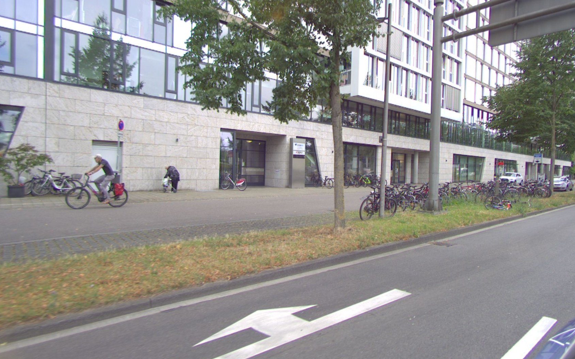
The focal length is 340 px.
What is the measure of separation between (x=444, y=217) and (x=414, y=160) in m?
32.1

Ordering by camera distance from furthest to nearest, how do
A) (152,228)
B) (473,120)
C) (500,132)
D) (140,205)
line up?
(473,120) → (500,132) → (140,205) → (152,228)

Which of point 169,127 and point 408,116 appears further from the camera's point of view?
point 408,116

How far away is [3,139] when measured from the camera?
46.7ft

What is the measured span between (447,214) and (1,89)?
17831 mm

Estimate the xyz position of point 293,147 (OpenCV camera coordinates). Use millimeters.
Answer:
(408, -2121, 23229)

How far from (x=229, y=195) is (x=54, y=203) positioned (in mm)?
7155

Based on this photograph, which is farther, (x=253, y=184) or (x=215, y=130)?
(x=253, y=184)

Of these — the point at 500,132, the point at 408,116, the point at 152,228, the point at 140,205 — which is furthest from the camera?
the point at 408,116

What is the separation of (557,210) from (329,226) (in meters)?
12.3

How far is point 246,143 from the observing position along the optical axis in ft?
93.4

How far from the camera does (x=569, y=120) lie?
25.7 m

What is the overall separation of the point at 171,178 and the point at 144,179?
57.5 inches

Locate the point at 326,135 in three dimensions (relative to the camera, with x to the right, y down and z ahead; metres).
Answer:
(3.04, -3.29, 26.24)

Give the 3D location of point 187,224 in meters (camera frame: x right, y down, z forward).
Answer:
(-2.81, 1.21, 9.49)

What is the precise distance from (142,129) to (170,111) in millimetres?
1777

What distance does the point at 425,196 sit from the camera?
13.6 m

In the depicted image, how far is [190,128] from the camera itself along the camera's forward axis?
62.9 ft

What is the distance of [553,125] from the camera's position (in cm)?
2199

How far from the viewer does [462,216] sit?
10253mm

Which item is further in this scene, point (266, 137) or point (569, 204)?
point (266, 137)

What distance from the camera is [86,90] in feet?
52.0

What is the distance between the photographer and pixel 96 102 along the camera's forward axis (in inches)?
636
